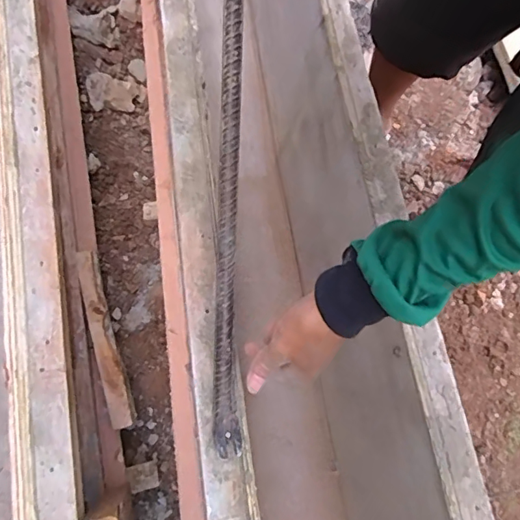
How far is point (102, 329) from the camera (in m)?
0.766
